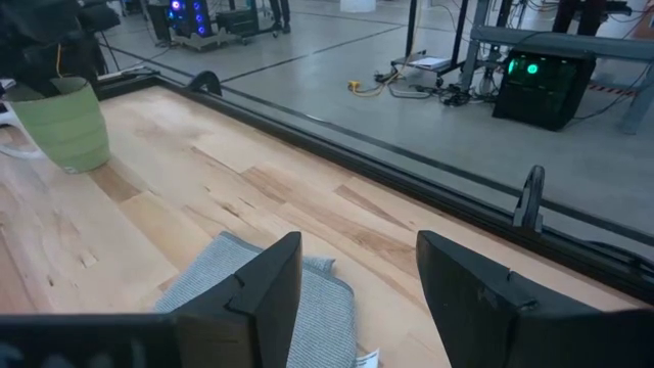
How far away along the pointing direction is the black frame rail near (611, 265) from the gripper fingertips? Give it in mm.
134 mm
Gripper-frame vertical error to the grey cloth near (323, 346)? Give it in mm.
Down by 126 mm
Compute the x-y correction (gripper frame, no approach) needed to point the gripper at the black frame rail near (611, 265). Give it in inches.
Right by 8.7 in; down by 4.0 in
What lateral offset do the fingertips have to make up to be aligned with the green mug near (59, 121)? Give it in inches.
Left by 13.0 in
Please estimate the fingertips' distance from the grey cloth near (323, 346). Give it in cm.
14.8 cm
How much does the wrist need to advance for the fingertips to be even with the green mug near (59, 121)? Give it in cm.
29.4 cm
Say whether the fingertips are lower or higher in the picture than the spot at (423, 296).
Higher
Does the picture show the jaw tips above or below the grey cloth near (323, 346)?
Above
